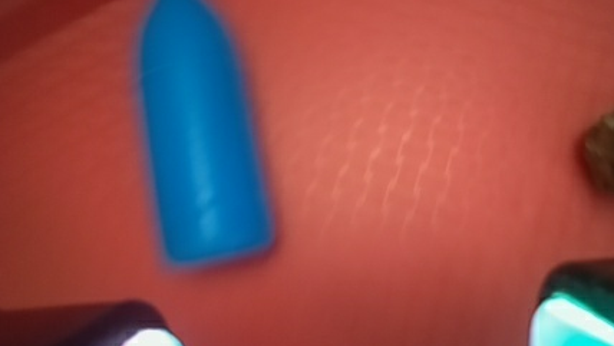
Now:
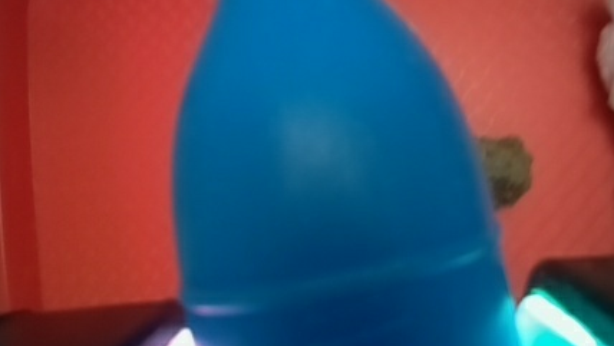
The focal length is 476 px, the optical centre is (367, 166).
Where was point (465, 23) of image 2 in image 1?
out of view
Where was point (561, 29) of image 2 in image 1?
out of view
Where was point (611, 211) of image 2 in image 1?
out of view
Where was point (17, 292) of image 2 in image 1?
out of view
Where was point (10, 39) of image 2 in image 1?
out of view
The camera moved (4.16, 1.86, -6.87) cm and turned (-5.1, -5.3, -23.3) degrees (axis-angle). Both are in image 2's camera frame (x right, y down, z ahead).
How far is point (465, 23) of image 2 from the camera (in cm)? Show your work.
In image 1: out of view, so can't triangulate
Depth: about 22.2 cm
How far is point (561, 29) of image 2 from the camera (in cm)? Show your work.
In image 1: out of view, so can't triangulate
Depth: about 22.0 cm
